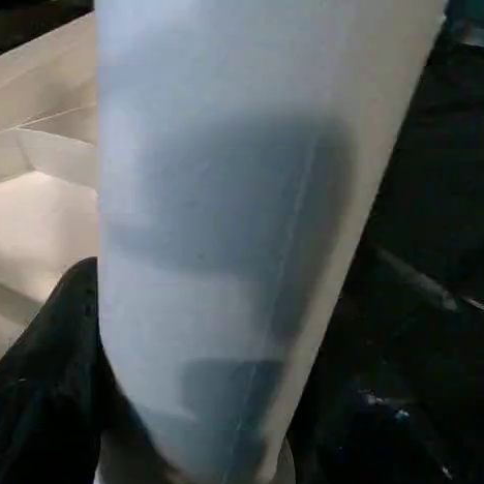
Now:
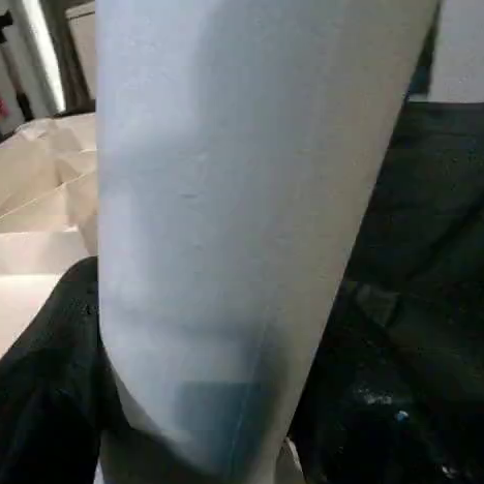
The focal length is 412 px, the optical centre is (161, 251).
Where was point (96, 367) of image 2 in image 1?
on the gripper
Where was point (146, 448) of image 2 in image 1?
on the gripper
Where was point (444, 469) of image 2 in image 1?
on the gripper
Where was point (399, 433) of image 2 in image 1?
on the gripper
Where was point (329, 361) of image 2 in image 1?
on the gripper
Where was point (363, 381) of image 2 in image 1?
on the gripper
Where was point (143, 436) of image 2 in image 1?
on the gripper
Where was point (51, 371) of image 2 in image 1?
on the gripper
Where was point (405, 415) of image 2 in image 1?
on the gripper
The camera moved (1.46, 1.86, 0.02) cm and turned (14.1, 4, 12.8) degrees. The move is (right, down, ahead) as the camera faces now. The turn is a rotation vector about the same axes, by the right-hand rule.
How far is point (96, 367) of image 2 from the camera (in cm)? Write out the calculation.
In image 1: it moves with the camera, so can't triangulate
Estimated depth: about 7.2 cm
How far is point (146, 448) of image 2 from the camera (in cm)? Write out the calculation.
In image 1: it moves with the camera, so can't triangulate
Estimated depth: about 7.3 cm
